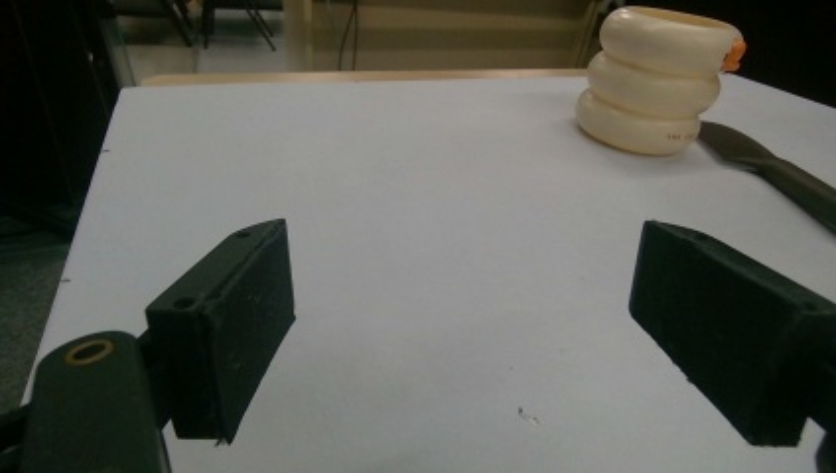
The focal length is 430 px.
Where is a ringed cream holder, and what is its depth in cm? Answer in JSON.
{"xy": [669, 48], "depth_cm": 30.8}
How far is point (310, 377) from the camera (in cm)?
15.6
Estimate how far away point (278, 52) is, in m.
2.815
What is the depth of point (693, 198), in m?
0.308
